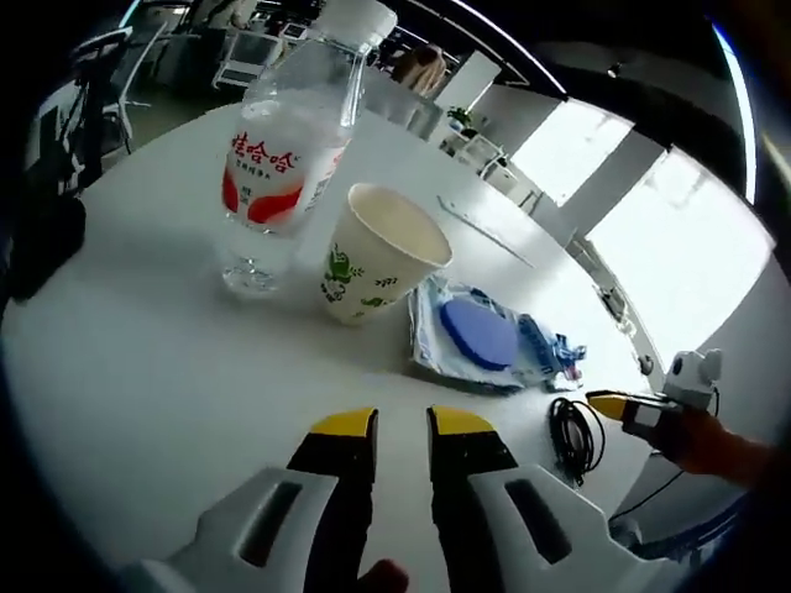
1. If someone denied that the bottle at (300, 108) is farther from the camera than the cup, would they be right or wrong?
right
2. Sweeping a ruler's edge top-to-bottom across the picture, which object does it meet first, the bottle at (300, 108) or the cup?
the bottle
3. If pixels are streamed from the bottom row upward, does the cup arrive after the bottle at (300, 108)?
no
